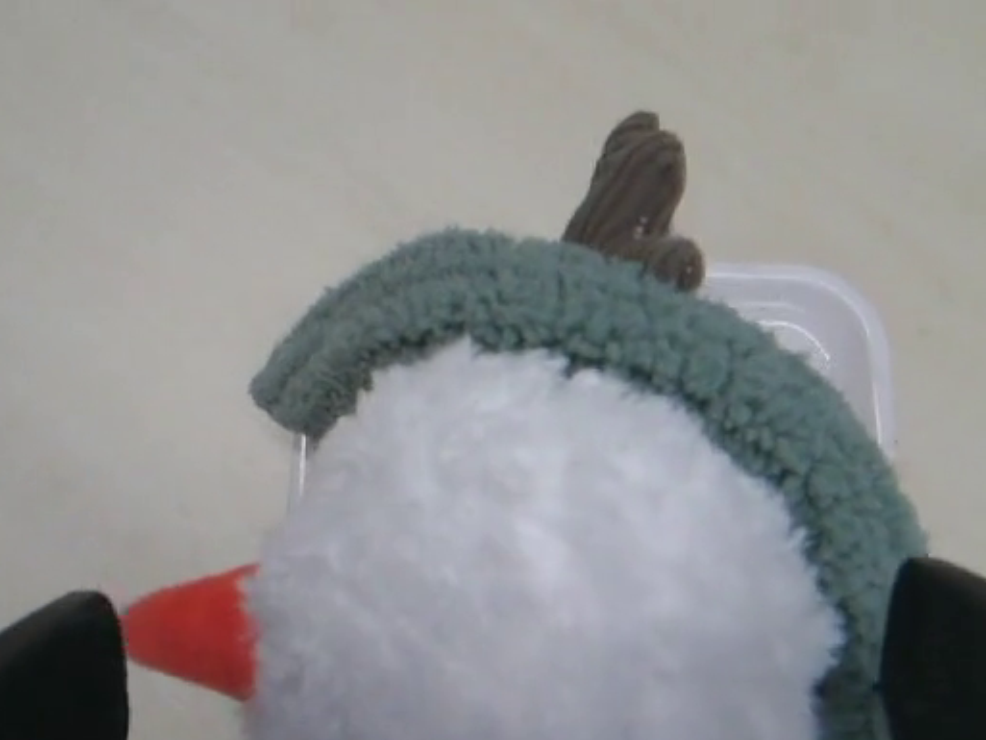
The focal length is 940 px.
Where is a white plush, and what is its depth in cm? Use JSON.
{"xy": [550, 633], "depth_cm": 12.2}
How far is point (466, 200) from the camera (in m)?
0.35
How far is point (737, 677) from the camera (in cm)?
12.6
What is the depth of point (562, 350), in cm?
14.8
